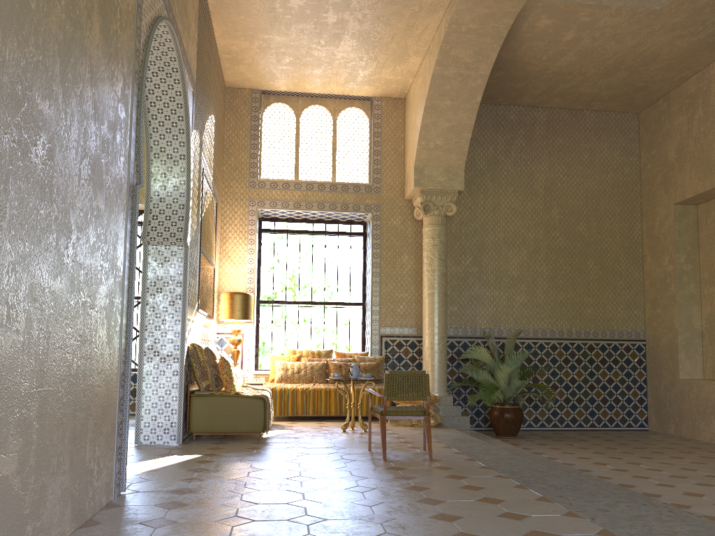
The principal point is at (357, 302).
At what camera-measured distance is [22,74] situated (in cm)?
364

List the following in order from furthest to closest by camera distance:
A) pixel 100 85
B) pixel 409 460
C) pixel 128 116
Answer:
pixel 409 460, pixel 128 116, pixel 100 85

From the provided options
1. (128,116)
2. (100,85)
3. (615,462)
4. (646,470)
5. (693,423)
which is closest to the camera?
(100,85)

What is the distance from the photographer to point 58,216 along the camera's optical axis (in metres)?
4.26

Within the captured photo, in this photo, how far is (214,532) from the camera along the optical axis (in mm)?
4775

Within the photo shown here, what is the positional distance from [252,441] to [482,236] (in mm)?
8387

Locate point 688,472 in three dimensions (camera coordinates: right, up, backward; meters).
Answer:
(5.23, -2.69, -9.76)

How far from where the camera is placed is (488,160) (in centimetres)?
1584

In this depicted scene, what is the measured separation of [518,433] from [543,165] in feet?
22.5

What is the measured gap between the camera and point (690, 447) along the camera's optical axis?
12686mm

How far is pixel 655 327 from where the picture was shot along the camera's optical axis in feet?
50.8

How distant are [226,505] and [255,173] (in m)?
10.8

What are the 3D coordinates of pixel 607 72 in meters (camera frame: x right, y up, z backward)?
(5.72, 5.28, -14.17)

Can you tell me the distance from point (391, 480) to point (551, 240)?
10.7 m

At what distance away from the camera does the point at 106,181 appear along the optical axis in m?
5.38

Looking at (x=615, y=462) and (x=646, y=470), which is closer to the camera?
(x=646, y=470)

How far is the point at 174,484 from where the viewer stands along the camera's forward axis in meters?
6.56

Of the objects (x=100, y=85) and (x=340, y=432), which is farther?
(x=340, y=432)

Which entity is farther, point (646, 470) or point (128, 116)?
point (646, 470)

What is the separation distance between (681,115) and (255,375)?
1186 cm

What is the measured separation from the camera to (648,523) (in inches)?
207

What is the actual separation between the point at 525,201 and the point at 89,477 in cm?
1323

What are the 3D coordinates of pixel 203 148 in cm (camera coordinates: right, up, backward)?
(-285, 286, -1146)
